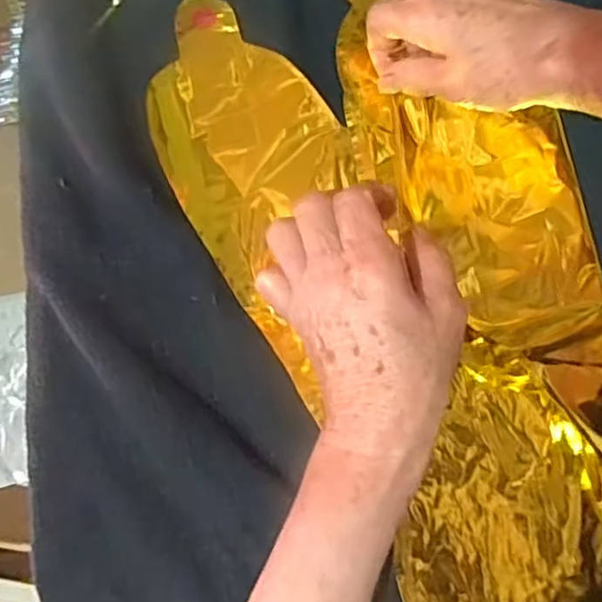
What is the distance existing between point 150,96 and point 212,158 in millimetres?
53

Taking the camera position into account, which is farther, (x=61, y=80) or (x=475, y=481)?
(x=61, y=80)

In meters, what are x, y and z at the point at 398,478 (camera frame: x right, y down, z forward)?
(0.044, 0.079, 0.309)

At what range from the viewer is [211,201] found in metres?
0.388

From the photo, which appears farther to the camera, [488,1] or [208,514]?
[208,514]

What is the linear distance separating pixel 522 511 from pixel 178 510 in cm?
17.9

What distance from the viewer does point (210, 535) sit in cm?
36.0

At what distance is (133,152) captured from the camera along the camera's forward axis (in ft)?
1.295

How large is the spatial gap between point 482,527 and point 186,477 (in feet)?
0.510

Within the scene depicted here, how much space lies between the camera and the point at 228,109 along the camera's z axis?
40.0 cm

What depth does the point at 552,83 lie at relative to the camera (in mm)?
304

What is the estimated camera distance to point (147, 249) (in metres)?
0.390

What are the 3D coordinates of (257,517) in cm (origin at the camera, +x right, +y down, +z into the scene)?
(-2.2, 11.0, 35.6)

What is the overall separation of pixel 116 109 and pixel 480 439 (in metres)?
0.285

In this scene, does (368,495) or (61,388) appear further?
(61,388)

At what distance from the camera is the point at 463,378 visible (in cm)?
37.0

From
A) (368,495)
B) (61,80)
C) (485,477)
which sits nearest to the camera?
(368,495)

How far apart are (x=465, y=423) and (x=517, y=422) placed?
0.090ft

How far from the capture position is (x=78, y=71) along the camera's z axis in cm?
40.3

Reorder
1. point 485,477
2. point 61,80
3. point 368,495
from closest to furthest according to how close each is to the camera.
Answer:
point 368,495 → point 485,477 → point 61,80

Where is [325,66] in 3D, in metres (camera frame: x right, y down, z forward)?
(0.015, -0.147, 0.403)

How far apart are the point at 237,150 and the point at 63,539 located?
23.1cm

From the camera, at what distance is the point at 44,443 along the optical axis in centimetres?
37.3
